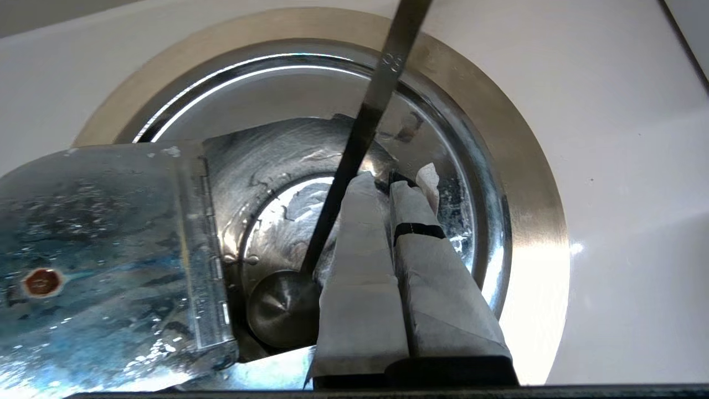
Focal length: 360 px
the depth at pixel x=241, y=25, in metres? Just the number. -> 0.230
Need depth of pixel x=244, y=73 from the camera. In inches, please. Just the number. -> 8.8
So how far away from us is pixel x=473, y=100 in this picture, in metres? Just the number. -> 0.221
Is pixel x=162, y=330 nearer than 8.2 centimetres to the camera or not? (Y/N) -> N.
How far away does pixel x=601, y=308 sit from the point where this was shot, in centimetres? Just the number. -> 20.7
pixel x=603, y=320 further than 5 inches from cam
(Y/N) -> Y.
